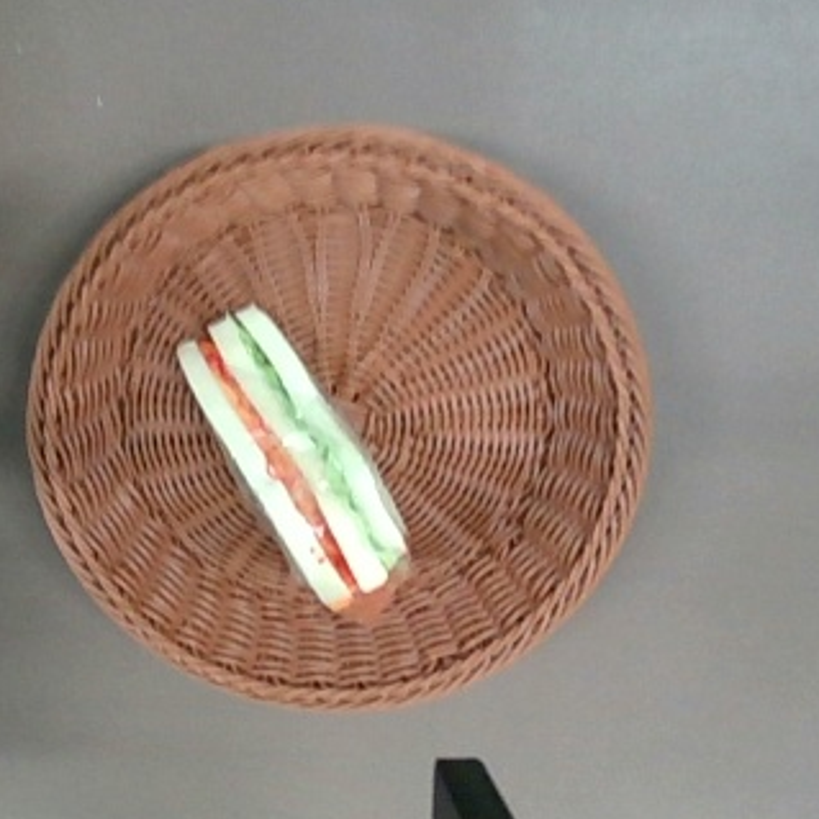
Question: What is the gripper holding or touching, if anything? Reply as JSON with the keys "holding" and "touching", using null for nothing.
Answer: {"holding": null, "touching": null}

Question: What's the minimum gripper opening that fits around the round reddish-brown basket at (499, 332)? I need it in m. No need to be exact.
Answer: 0.29

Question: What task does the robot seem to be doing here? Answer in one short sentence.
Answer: It seems to be either picking up a sandwich from a basket or has just placed it there.

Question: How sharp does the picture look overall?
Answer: Slightly blurry and low-resolution

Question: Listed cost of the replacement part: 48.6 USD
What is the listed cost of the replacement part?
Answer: 48.6 USD

